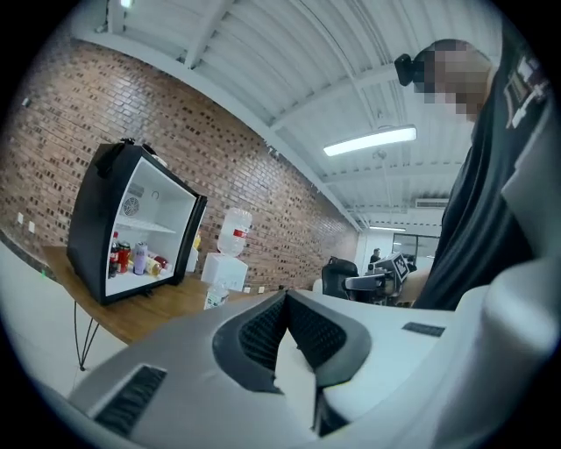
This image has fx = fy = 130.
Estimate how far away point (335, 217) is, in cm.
343.2
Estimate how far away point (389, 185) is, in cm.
236.2
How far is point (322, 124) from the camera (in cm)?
163.1
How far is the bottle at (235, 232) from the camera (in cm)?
122.2
